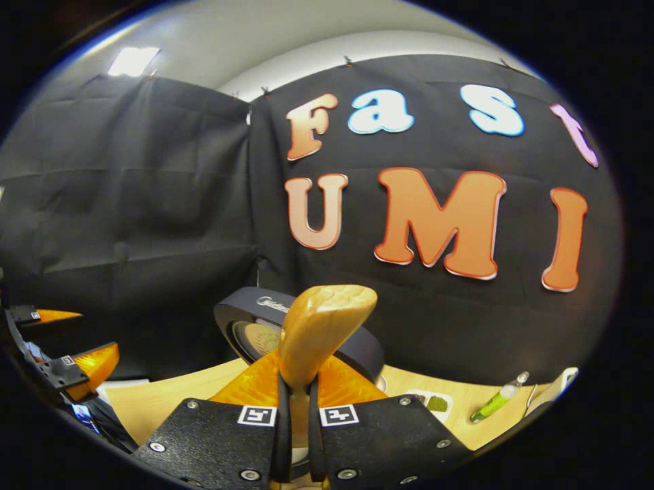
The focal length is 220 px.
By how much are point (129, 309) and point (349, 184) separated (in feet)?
3.47

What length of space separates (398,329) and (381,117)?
772mm

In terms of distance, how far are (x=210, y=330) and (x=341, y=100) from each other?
1321mm

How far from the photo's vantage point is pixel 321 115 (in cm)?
71.4

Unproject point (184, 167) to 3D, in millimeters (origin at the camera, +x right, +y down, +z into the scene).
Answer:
(-605, -396, 743)

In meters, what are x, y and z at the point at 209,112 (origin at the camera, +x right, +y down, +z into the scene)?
(-0.554, -0.770, 0.782)

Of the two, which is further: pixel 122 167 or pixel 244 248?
pixel 244 248

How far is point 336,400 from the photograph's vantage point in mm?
76

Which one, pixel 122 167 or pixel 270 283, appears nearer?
pixel 122 167

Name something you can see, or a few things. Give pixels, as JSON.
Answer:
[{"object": "white dish", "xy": [437, 403]}]

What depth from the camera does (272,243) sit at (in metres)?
0.94

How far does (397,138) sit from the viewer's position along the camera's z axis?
57.1cm

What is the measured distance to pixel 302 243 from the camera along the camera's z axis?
828mm

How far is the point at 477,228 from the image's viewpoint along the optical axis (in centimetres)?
48.0

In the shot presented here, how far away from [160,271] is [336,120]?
982 mm

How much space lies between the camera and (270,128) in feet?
2.96

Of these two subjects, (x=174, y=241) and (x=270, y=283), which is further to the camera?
(x=270, y=283)

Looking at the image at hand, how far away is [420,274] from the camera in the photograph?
58.6cm
